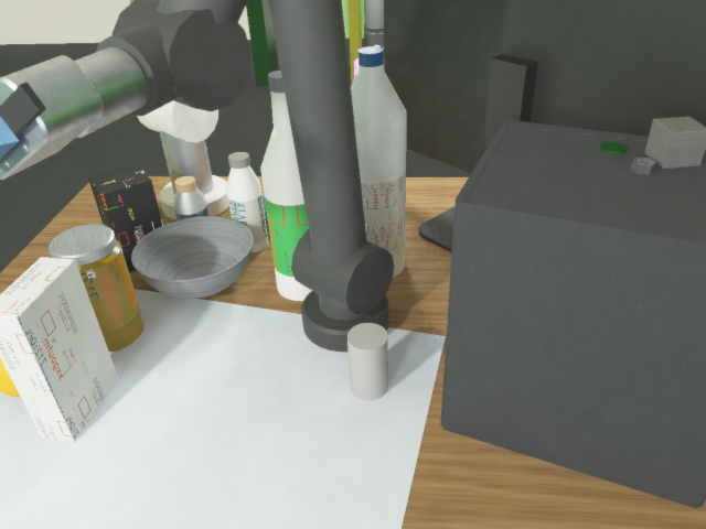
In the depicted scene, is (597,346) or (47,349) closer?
(597,346)

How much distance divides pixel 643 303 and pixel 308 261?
0.371 m

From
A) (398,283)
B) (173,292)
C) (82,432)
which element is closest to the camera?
(82,432)

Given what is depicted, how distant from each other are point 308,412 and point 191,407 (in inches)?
5.24

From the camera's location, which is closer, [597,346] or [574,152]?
[597,346]

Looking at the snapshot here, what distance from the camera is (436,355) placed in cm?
72.5

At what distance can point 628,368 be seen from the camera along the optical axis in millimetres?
497

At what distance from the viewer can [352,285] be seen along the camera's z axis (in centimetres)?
67.5

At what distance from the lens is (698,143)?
1.643ft

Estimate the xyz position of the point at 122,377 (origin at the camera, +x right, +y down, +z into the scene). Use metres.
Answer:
(-0.275, 0.135, 0.715)

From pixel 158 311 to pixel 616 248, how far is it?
0.598m

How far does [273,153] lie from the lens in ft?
2.363

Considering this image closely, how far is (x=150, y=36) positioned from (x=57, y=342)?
31.5 centimetres

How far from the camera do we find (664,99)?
66.1 cm

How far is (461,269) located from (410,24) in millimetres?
521

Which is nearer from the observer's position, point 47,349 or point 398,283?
point 47,349

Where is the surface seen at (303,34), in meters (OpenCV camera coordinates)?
(-0.043, -0.202, 0.524)

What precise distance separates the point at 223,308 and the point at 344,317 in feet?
0.618

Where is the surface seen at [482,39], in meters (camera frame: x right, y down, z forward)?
(0.175, -0.304, 0.805)

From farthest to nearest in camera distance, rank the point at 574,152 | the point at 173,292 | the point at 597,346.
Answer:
the point at 173,292
the point at 574,152
the point at 597,346

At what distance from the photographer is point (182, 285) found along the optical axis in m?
0.773

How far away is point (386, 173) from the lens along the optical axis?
0.764 metres

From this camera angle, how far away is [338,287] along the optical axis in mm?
680
